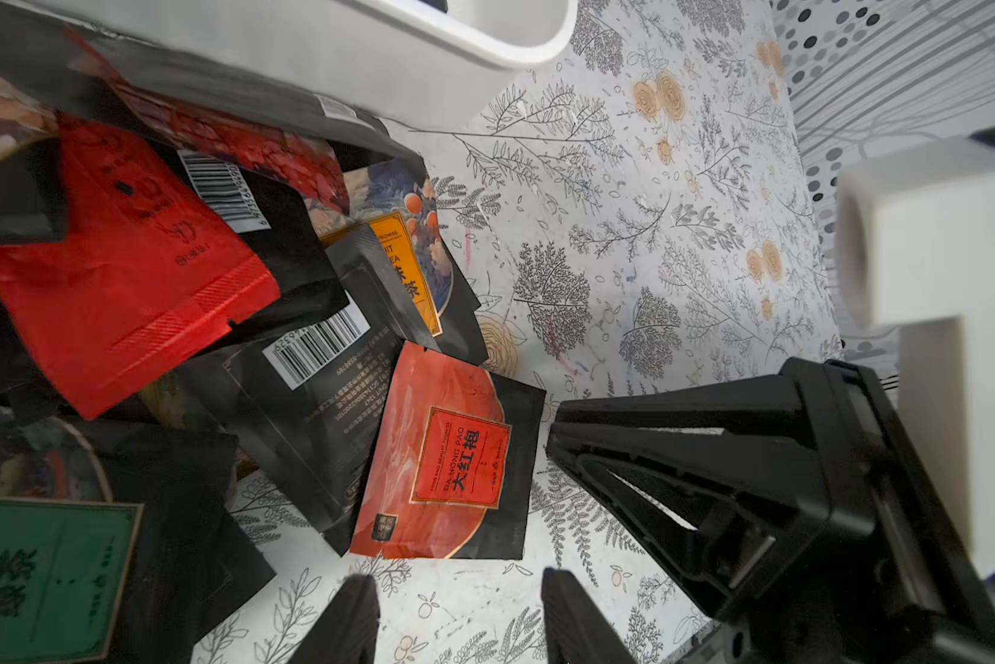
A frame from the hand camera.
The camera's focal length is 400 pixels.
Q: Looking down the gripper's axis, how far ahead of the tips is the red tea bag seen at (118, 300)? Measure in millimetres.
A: 34 mm
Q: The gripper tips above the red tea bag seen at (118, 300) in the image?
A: No
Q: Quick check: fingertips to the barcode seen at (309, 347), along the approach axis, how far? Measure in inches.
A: 2.6 in
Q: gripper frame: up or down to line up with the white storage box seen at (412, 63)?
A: Up
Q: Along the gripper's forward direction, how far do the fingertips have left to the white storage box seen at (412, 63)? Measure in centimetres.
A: 11.5 cm
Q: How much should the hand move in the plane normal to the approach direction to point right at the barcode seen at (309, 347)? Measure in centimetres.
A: 5.0 cm to the left, then 2.8 cm up
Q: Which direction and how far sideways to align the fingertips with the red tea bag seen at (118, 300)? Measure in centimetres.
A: 8.3 cm to the left
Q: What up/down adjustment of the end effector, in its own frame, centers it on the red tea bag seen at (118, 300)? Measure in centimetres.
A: 5.5 cm up
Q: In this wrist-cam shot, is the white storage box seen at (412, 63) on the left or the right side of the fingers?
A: Left
